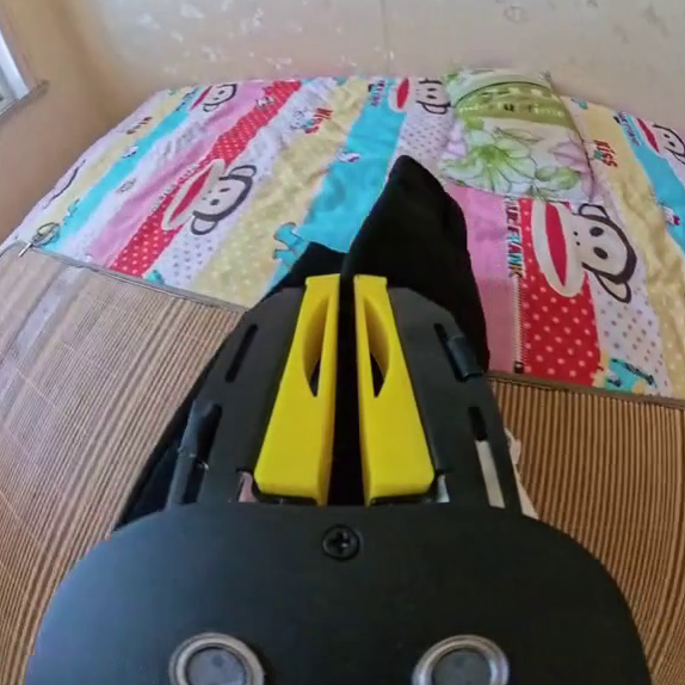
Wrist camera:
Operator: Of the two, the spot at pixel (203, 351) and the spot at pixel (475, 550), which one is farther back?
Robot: the spot at pixel (203, 351)
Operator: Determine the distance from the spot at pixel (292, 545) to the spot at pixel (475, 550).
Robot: about 3.0 cm
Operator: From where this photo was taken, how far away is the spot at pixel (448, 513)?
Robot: about 5.4 cm
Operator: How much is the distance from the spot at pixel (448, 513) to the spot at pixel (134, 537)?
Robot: about 5.5 cm
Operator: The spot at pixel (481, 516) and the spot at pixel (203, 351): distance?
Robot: about 44.9 cm
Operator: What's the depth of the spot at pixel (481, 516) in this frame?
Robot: about 5.3 cm
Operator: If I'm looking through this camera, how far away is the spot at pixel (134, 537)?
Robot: about 4.8 cm
